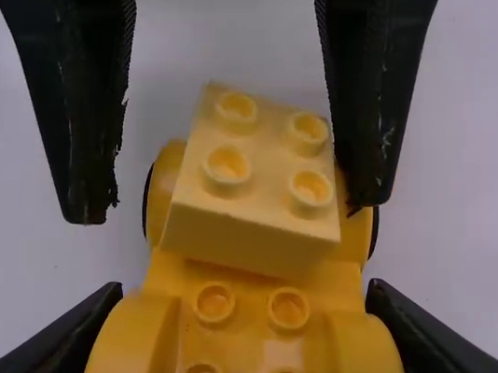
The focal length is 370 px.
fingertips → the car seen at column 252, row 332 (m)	0.02
